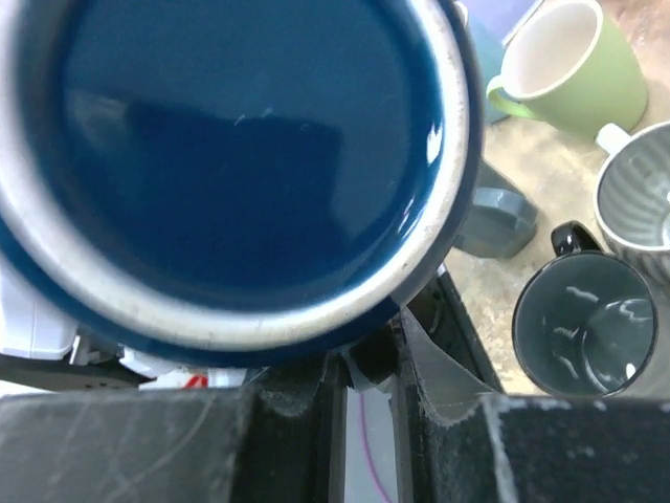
<question>distance the spot at [40, 257] and the spot at [277, 219]
(in centimeters) Just the number.</question>
<answer>4.4</answer>
<question>Report the depth value at the spot at [40, 257]. (in centimeters) Just the number.</question>
<answer>8.0</answer>
<question>Figure out whether the spot at [277, 219] or the spot at [537, 372] is nearer the camera.</question>
<answer>spot at [277, 219]</answer>
<question>Along the viewing direction, how far away is the spot at [324, 116] (centimeters)? Just the number.</question>
<answer>10.3</answer>
<question>The spot at [618, 100] or the spot at [259, 208]: which one is nearer the camera?</question>
<answer>spot at [259, 208]</answer>
